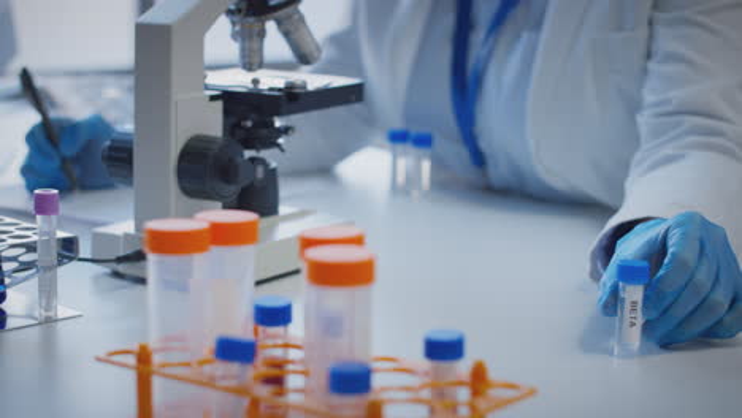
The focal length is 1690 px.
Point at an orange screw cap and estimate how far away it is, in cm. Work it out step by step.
Position in the image: (340, 265)
Endpoints: (306, 263), (373, 266)
Span in the image = √((373 - 306)² + (266 - 263)²) = 67 px
Actual span ≈ 3.4 cm
Depth = focal length × actual span / span in the image = 1690 × 3.4 / 67 = 85.8 cm
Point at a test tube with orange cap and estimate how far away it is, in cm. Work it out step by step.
Position in the image: (175, 292)
Endpoints: (168, 402), (178, 219)
Span in the image = √((178 - 168)² + (402 - 219)²) = 183 px
Actual span ≈ 10.0 cm
Depth = focal length × actual span / span in the image = 1690 × 10.0 / 183 = 92.3 cm
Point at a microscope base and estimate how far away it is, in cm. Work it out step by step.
Position in the image: (267, 249)
Endpoints: (92, 249), (343, 220)
Span in the image = √((343 - 92)² + (249 - 220)²) = 253 px
Actual span ≈ 18.9 cm
Depth = focal length × actual span / span in the image = 1690 × 18.9 / 253 = 126.2 cm
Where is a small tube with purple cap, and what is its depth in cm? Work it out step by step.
Position in the image: (46, 250)
Endpoints: (46, 189), (48, 320)
Span in the image = √((48 - 46)² + (320 - 189)²) = 131 px
Actual span ≈ 8.9 cm
Depth = focal length × actual span / span in the image = 1690 × 8.9 / 131 = 114.8 cm
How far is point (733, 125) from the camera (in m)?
1.296
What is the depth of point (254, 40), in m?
1.261
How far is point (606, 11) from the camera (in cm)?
140.7
